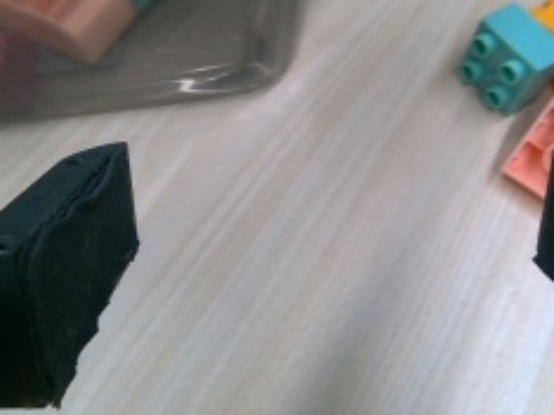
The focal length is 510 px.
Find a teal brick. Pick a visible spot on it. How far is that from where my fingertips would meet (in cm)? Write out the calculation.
Where the fingertips would meet: at (335, 180), depth ≈ 11.4 cm
Teal brick: at (515, 57), depth ≈ 19.8 cm
Ahead = object depth - fingertip depth = 19.8 - 11.4 = 8.4 cm
Right of the fingertips ≈ 7.7 cm
Down from the fingertips ≈ -4.2 cm
Total distance = √(ahead² + right² + down²) = √(8.4² + 7.7² + (-4.2)²) = 12.1 cm
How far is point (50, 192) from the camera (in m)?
0.08
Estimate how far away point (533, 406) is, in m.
0.16
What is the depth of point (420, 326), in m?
0.17
